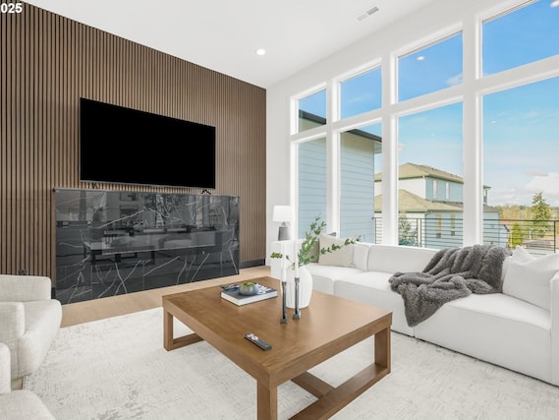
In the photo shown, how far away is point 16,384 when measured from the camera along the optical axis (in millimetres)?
1734

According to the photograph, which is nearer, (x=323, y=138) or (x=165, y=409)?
(x=165, y=409)

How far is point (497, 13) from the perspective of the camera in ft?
9.81

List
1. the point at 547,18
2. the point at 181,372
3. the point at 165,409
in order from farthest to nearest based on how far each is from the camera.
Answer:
the point at 547,18
the point at 181,372
the point at 165,409

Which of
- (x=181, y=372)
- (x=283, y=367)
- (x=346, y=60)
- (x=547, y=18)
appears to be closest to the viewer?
(x=283, y=367)

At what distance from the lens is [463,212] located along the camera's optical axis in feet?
10.4

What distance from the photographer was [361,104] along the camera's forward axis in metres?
4.27

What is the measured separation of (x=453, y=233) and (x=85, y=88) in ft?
15.4

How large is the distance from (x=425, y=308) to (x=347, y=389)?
96 centimetres

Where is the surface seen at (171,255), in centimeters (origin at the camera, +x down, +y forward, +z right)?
(63, 433, -150)

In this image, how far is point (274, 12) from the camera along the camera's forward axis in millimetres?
3542

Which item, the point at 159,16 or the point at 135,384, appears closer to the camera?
the point at 135,384

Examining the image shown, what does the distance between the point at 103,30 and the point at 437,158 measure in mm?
4459

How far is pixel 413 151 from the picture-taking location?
372cm

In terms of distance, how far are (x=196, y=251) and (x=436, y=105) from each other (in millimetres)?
3700

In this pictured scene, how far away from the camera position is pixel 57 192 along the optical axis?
346 centimetres

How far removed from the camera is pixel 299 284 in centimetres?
191

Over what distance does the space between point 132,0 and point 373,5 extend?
2.66m

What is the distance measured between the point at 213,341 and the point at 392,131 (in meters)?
3.25

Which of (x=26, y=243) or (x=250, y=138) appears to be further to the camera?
(x=250, y=138)

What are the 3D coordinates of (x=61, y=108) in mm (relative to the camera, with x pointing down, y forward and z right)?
(-1201, 3734, -2578)

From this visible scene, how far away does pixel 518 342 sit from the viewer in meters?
1.85

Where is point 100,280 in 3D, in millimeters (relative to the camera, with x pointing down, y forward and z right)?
(845, 3738, -2126)
